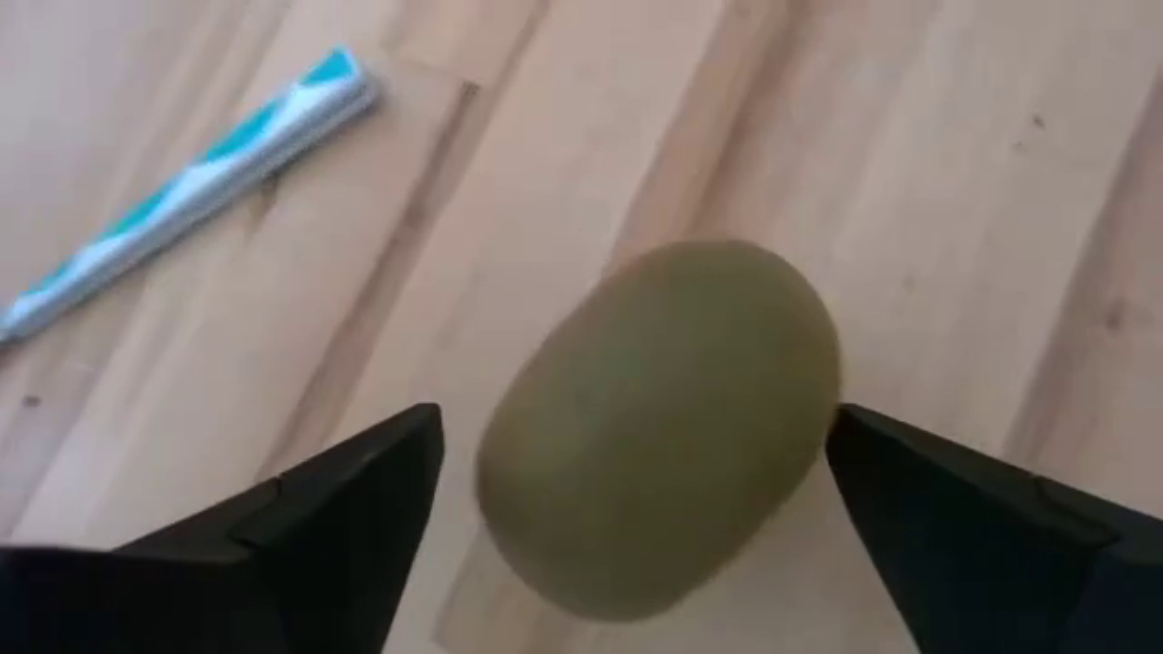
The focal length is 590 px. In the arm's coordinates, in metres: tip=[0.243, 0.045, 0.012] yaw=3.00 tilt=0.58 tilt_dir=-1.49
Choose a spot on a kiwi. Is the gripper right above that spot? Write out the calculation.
Kiwi: pixel (656, 362)
Going straight down, the gripper lands at: (640, 435)
Error right in the image ~ 0.004 m
Error up in the image ~ 0.010 m
Image right, in the arm's axes = (cos(yaw), sin(yaw)) = (cos(3.00), sin(3.00)) = (-0.990, 0.141)
Image up, in the arm's axes = (-sin(yaw), cos(yaw)) = (-0.141, -0.990)
Move = error right * image right + error up * image up = 0.004 * (-0.990, 0.141) + 0.010 * (-0.141, -0.990) = (-0.005, -0.009) m
New position = tip + move = (0.243, 0.045) + (-0.005, -0.009) = (0.238, 0.036) m
Length of the move = sqrt((-0.005)**2 + (-0.009)**2) = 0.010 m
Lined up (within 0.02 m)? 0.010 < 0.02, so yes
